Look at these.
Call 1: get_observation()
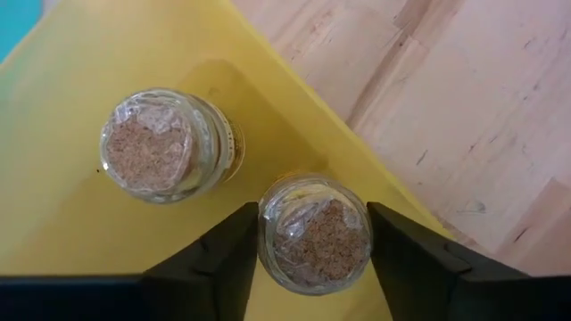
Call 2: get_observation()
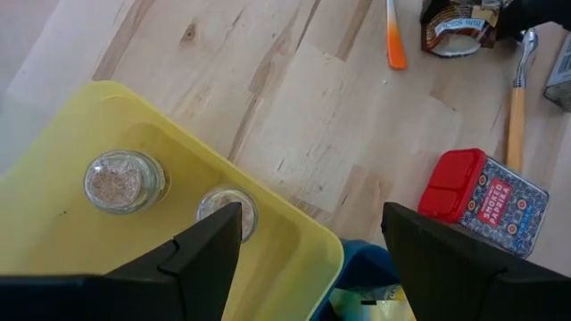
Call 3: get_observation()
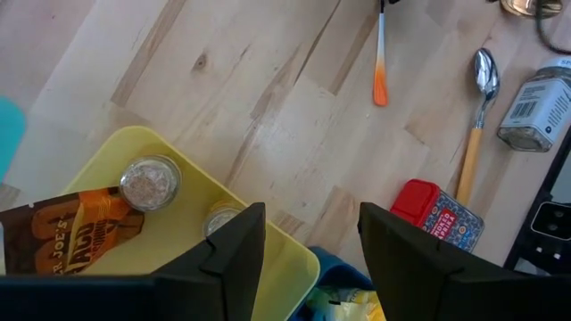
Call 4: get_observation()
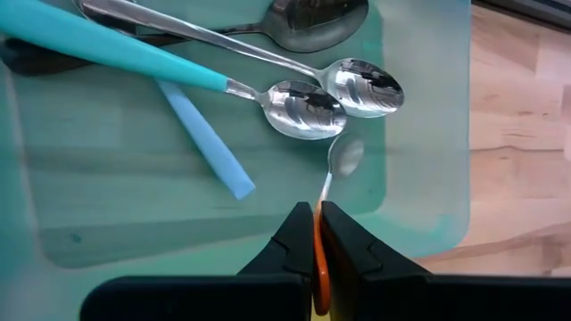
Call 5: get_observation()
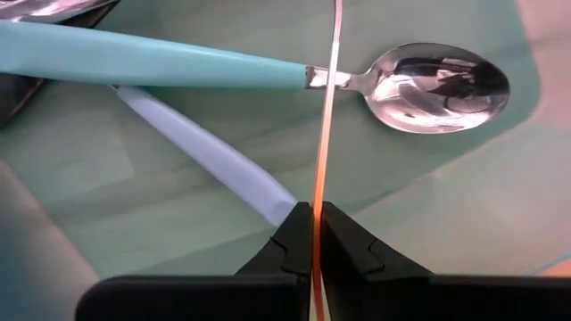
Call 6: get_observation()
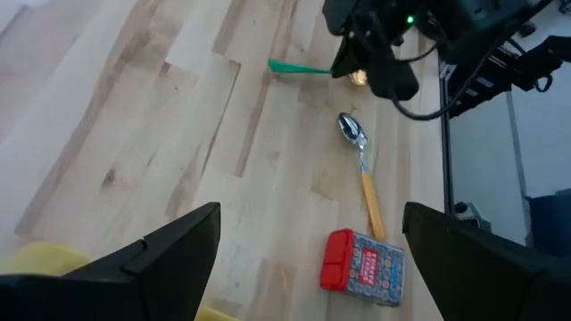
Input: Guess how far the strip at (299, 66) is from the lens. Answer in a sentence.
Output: The strip at (299, 66) sits about 16 inches away.
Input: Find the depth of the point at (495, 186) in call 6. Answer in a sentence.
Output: It's 76 inches away.
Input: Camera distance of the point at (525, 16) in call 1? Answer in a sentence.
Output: That's 5 inches.
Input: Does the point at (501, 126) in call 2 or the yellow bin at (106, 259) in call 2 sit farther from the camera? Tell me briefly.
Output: Farther: the point at (501, 126) in call 2
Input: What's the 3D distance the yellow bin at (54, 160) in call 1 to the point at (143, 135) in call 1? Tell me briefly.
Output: 4 inches or so.
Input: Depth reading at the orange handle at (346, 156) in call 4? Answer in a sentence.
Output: It's 8 inches away.
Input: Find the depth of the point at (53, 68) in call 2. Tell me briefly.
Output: Around 8 inches.
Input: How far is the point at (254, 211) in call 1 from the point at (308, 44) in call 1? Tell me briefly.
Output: roughly 4 inches
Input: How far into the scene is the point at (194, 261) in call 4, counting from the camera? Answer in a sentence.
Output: It's about 7 inches away.
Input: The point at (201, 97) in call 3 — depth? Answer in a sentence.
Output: That's 10 inches.
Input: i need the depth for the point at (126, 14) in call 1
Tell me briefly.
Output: Close to 6 inches.
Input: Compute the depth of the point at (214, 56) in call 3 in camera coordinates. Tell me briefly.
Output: Somewhere near 10 inches.
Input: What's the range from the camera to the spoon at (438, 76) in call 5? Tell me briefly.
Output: Roughly 5 inches.
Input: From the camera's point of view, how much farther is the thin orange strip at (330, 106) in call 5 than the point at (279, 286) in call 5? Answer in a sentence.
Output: Depth difference is 4 inches.
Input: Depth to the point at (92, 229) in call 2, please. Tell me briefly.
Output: Looks like 8 inches.
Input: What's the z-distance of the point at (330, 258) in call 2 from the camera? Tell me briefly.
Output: Maybe 8 inches.
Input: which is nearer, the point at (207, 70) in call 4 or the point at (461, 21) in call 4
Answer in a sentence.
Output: The point at (207, 70) in call 4 is the nearer one.
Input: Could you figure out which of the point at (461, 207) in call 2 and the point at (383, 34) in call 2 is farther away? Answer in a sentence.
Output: The point at (383, 34) in call 2 is the farther one.
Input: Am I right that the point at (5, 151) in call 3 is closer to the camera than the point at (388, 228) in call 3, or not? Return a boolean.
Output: False
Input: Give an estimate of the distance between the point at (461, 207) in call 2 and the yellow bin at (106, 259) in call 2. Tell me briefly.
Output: Looks like 11 inches.
